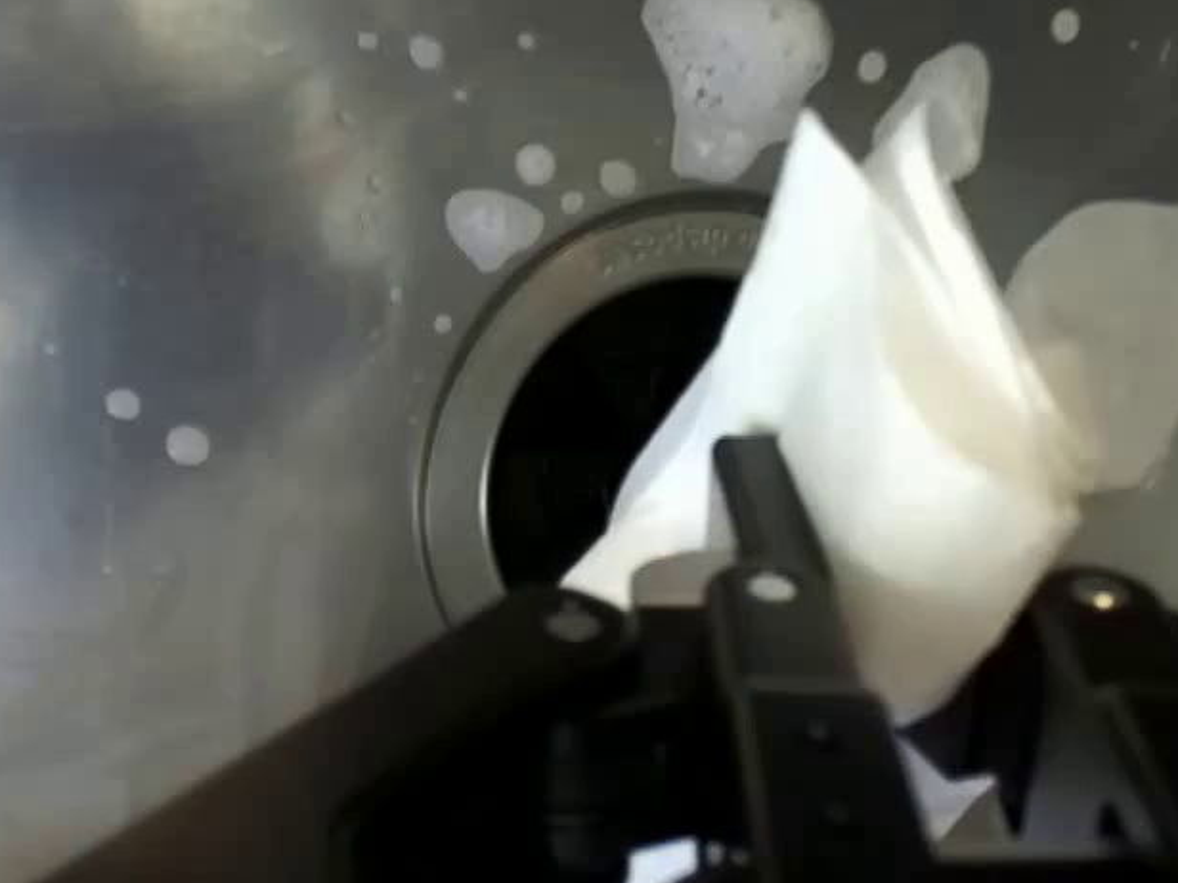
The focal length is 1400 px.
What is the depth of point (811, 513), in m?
0.147
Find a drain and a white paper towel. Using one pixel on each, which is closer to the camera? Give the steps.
Drain: pixel (582, 356), depth ≈ 27.0 cm
White paper towel: pixel (872, 366), depth ≈ 14.1 cm
Comparison: 14.1 < 27.0
Answer: white paper towel
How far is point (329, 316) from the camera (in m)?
0.254
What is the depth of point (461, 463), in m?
0.265
